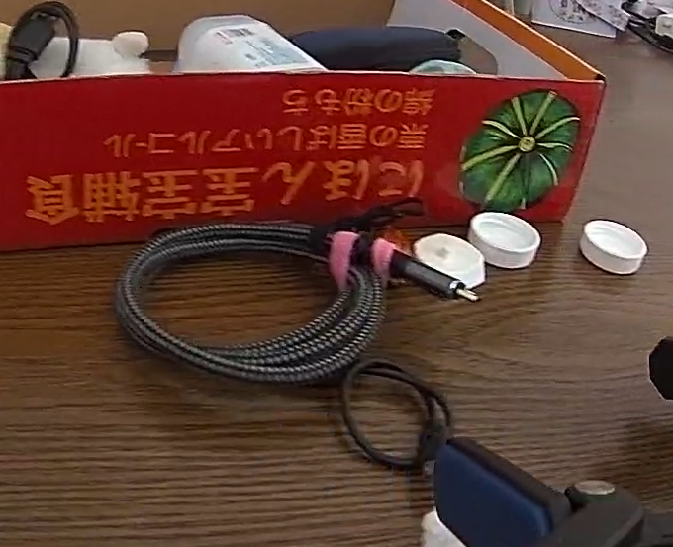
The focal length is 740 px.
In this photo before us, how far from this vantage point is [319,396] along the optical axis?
0.229 metres

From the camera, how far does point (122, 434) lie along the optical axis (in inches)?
8.05

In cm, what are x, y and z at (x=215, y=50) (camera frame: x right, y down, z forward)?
(-4.9, -9.3, 29.6)

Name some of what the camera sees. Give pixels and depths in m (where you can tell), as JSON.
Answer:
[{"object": "braided cable coil", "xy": [257, 304]}, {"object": "red cardboard box", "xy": [187, 183], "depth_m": 0.271}, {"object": "thin black cable", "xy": [396, 410]}]

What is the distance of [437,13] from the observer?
1.446 feet

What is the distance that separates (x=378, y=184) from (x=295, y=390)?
0.104 m

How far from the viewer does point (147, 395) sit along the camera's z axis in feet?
0.719

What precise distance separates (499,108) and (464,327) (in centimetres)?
9.2

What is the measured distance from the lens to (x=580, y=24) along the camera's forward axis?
2.254 feet

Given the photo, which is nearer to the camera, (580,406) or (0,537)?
(0,537)

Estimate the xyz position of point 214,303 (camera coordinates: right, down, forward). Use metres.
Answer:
(-0.043, 0.011, 0.261)

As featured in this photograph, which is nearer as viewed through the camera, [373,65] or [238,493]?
[238,493]

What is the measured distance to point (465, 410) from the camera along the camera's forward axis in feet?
0.765

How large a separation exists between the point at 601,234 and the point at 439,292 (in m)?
0.110

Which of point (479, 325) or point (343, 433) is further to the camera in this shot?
point (479, 325)

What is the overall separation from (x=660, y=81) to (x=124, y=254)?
50.7 cm

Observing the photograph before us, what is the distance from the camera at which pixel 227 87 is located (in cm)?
25.2

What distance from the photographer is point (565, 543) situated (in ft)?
0.279
